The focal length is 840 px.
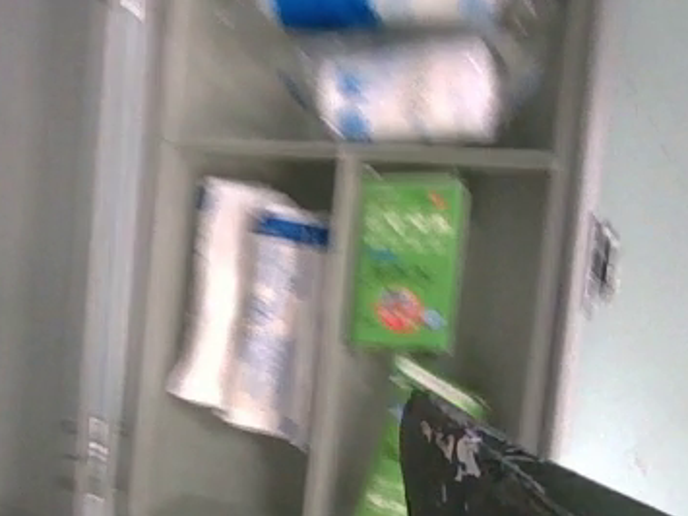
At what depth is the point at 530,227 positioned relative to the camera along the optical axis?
29.1 cm

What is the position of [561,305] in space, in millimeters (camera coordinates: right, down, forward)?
(65, 15, 272)

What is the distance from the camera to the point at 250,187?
1.048 feet

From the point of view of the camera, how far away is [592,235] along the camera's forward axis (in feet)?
0.881

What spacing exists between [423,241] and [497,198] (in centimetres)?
2.8

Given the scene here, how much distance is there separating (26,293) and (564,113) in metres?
0.201

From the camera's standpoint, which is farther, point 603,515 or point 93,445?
point 93,445

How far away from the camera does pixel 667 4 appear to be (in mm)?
377

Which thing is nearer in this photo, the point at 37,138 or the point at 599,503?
the point at 599,503

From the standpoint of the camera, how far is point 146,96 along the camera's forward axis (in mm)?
304

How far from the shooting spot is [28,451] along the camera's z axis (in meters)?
0.309

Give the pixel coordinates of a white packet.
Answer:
(249,313)

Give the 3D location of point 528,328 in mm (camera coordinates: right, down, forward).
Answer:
(58, 23, 285)

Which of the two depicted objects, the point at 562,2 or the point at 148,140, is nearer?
the point at 562,2

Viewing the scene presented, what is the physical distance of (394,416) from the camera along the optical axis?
30.5 cm

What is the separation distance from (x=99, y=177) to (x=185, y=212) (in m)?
0.035

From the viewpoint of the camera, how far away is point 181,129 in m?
0.310

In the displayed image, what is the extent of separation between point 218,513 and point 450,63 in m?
0.182
